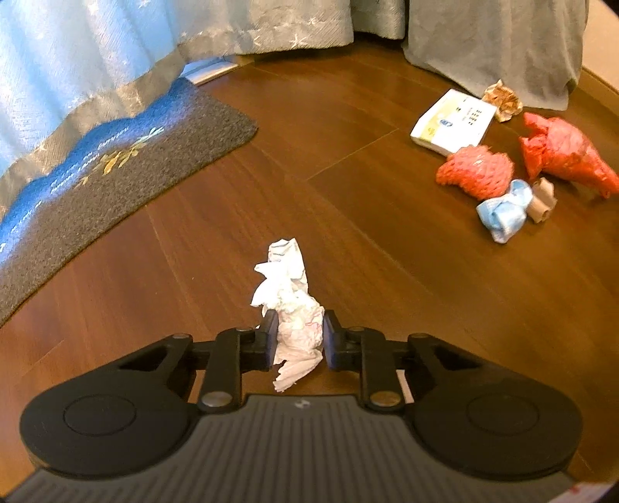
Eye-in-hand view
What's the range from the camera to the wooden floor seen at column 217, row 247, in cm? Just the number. 24.1
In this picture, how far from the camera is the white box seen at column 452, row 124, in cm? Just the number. 27.0
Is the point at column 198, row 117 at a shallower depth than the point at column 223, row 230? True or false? False
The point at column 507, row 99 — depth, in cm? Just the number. 28.7
